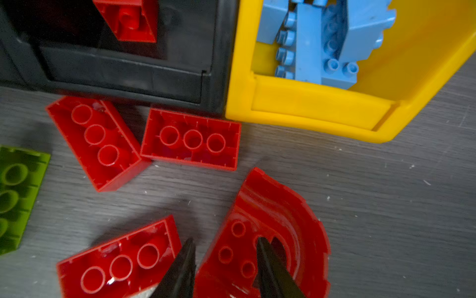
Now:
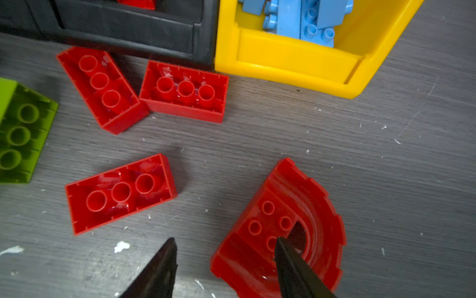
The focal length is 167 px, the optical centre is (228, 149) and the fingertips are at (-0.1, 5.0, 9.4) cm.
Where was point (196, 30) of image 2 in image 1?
[206, 80]
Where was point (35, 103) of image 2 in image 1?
[23, 160]
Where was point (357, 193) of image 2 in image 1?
[384, 244]
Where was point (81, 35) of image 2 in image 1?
[73, 86]
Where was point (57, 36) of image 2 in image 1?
[45, 87]
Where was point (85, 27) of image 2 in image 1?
[77, 78]
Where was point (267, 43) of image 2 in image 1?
[287, 91]
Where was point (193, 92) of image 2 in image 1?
[201, 143]
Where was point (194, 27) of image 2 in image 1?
[203, 77]
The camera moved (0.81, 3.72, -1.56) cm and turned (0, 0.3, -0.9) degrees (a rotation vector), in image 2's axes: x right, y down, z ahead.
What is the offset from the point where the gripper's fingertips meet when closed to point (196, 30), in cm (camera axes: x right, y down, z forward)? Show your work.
In image 1: (206, 80)
Lens distortion: small, but non-square pixels can throw off triangulation
Depth ≈ 11.1 cm
Right of the camera ≈ -2.1 cm
Down from the camera ≈ -7.4 cm
From the fingertips = (right, down, depth) − fingertips = (-2.1, -7.4, 11.1) − (-0.1, 5.0, 9.4) = (-2.0, -12.4, 1.7) cm
Is that point where the fingertips would close? no
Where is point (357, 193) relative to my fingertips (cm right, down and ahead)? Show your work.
In image 1: (384, 244)
Lens distortion: small
With the camera's turn undone = (384, 244) rotated by (0, -0.3, 0.9) degrees = (381, 246)
Parallax in y = 246 − 193 = 53 px
Pixels from centre = 246 − 149 = 97 px
Depth = (focal length × move down − pixels from centre × move ahead) / parallax = (167 × 3.72 − 97 × (-1.56)) / 53 = (621.24 − (-151.32)) / 53 = 772.56 / 53 = 14.6 cm
Right of the camera ≈ 11.3 cm
Down from the camera ≈ 3.5 cm
From the fingertips = (right, down, depth) − fingertips = (11.3, 3.5, 14.6) − (-0.1, 5.0, 9.4) = (11.4, -1.5, 5.2) cm
Is that point where the fingertips would close? no
